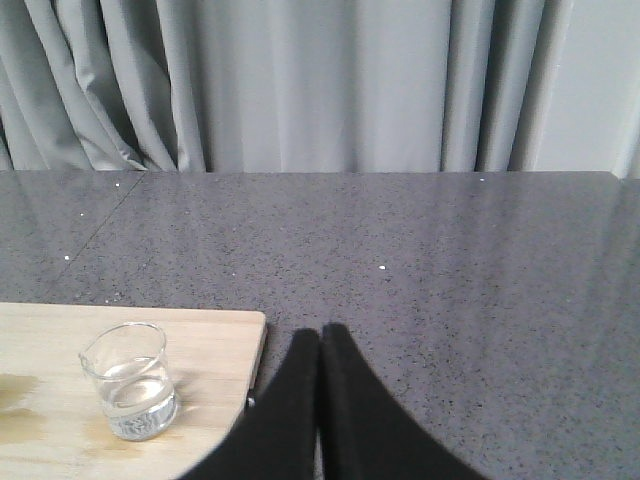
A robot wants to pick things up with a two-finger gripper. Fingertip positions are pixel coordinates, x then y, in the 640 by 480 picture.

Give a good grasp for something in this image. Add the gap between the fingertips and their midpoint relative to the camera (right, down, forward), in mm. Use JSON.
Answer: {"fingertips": [[72, 402], [188, 359]], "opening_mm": 72, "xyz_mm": [-123, 97, 319]}

